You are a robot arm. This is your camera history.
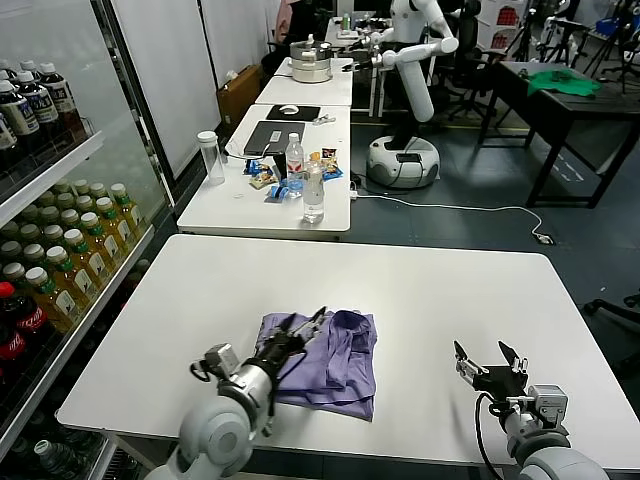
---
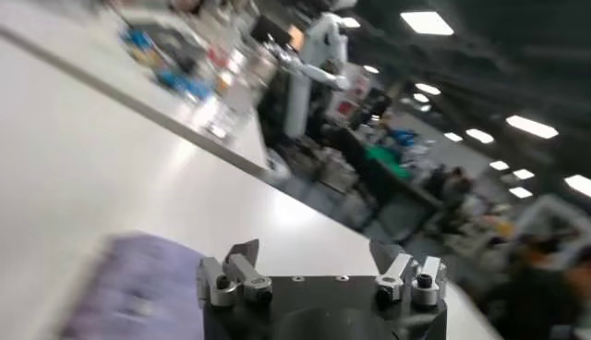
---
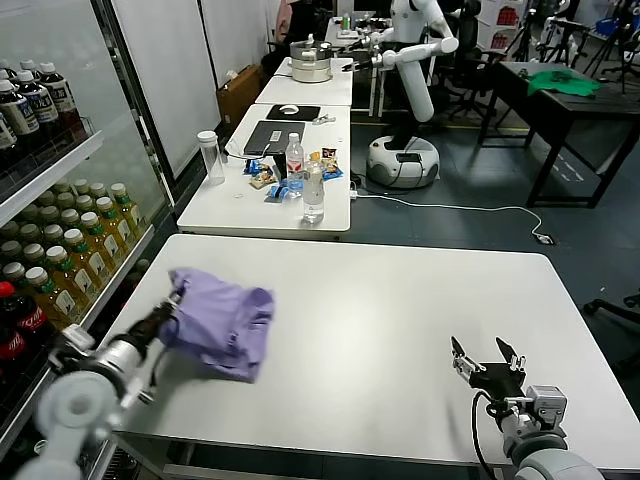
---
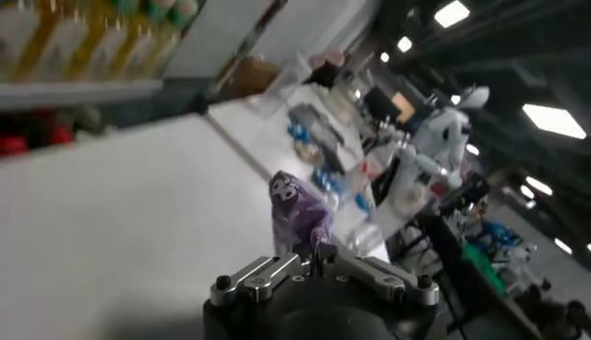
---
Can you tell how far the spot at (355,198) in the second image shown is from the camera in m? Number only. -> 4.19
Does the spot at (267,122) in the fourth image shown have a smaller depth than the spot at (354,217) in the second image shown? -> yes
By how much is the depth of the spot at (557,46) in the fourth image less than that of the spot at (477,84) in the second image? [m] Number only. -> 1.62
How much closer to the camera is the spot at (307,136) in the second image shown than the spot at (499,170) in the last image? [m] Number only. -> 3.11
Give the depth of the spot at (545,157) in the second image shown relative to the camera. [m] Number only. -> 5.03
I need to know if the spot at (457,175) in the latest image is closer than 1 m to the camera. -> no
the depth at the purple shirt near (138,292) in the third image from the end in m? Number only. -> 0.24
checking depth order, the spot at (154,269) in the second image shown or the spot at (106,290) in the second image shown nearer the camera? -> spot at (106,290) in the second image shown
